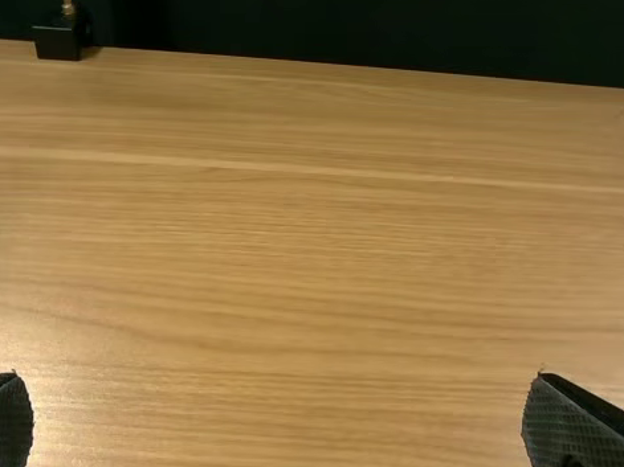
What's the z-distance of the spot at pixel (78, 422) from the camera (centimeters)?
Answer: The depth is 23.1 cm.
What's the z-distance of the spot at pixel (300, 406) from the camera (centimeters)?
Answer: The depth is 25.4 cm.
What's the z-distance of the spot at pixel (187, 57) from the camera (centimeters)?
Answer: The depth is 57.0 cm.
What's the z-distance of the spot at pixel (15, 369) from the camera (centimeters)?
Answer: The depth is 24.7 cm.
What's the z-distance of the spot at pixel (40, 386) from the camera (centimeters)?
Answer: The depth is 24.1 cm.
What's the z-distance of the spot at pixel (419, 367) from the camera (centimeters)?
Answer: The depth is 28.2 cm.
